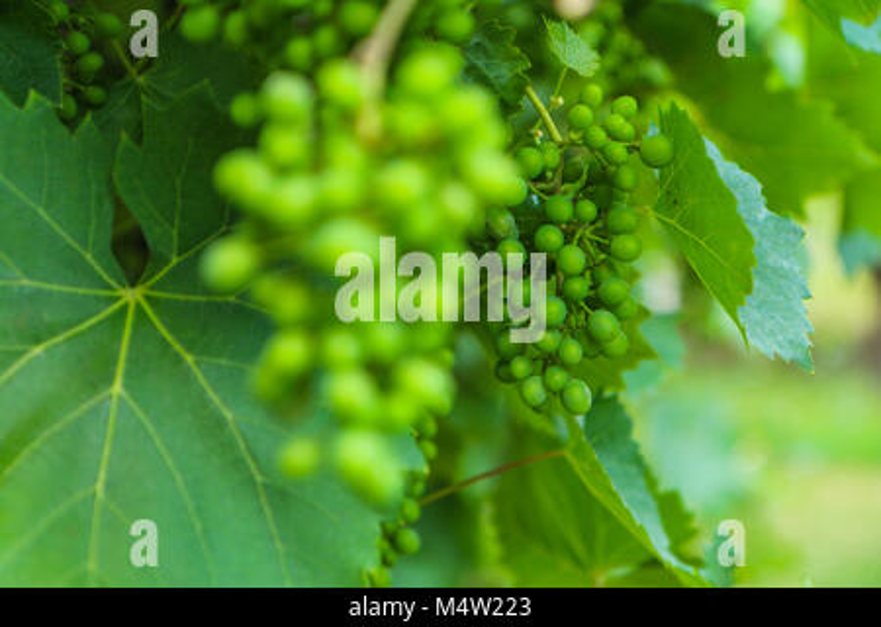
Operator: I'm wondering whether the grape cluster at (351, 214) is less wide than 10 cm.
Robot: yes
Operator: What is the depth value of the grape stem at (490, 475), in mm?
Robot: 411 mm
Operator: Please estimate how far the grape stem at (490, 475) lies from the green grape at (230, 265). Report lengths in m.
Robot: 0.211 m
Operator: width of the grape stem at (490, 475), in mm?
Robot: 2 mm
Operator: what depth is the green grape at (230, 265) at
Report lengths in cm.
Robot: 21.4 cm
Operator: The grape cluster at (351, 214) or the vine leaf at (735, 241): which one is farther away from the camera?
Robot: the vine leaf
